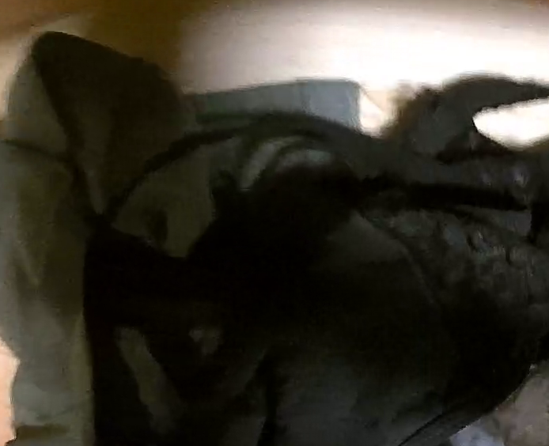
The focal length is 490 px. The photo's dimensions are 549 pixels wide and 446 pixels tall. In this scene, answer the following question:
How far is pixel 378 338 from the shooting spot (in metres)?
0.114

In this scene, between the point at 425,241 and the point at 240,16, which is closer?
the point at 425,241

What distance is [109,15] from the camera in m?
0.205

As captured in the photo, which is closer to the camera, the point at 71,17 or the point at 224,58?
the point at 224,58

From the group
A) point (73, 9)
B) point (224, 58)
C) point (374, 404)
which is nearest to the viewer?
point (374, 404)

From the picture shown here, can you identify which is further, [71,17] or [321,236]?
[71,17]

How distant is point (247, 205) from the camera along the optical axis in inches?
5.58

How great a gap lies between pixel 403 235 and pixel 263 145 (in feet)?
0.170

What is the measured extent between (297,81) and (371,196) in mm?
59

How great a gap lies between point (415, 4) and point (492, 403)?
5.63 inches

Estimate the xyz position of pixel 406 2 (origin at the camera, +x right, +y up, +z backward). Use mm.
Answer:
(46, 86, -168)

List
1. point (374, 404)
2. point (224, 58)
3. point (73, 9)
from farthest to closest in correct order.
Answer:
point (73, 9), point (224, 58), point (374, 404)

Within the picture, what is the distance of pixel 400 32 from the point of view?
16.5 centimetres

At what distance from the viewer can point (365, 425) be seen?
4.31 inches

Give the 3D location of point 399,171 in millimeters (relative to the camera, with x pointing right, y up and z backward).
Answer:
(35, 15, -134)

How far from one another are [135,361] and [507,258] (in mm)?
108

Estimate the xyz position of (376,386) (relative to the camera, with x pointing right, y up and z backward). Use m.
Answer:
(0.024, -0.039, -0.111)

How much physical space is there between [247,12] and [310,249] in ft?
0.365

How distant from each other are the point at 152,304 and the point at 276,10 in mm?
121

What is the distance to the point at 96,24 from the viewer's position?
0.677 feet

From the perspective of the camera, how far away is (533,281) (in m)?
0.110

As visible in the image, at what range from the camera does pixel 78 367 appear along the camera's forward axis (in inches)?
5.58

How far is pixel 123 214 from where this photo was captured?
0.151m
